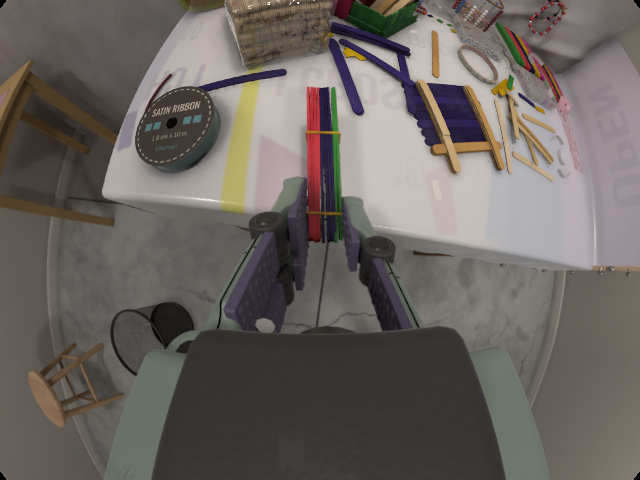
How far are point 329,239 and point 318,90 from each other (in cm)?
10.7

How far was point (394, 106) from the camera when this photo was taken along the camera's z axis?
207 mm

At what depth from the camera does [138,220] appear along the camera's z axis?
864 millimetres

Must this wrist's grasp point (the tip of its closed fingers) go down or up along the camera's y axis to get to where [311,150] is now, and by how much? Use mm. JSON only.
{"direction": "up", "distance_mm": 47}

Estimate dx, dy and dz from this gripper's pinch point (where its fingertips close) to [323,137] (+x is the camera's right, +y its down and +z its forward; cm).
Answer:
(0.0, -5.7, 1.0)

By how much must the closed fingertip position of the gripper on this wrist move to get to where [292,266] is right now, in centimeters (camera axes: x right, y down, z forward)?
(-1.7, 2.2, -1.2)

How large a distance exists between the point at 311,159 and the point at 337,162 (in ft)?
0.05

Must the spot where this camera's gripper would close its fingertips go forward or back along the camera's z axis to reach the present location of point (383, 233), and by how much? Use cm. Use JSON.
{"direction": "forward", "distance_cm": 7.2}

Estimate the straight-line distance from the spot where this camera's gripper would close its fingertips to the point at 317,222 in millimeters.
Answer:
6

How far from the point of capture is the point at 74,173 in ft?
2.69

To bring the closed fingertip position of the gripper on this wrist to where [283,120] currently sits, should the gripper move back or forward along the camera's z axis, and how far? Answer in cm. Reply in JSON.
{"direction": "forward", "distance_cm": 6.3}

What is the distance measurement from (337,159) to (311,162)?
0.053 ft

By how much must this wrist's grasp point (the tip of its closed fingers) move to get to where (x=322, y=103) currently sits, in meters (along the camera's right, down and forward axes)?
(-0.001, -0.085, 0.013)

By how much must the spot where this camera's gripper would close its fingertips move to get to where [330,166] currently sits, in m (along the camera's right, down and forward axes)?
(0.004, -0.036, 0.008)

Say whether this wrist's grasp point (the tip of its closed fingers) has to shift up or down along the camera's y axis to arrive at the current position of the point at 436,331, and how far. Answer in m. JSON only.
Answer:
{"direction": "down", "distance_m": 0.019}

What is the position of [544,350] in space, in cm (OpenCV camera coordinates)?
(157.7, 77.6, 100.5)

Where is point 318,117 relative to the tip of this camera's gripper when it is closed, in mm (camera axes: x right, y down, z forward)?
(-4, -73, 12)

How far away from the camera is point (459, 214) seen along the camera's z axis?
0.21 meters

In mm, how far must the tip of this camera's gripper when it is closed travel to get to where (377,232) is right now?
86

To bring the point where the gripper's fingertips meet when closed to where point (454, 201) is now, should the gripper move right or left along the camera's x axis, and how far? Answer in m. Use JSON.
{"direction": "right", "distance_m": 0.130}
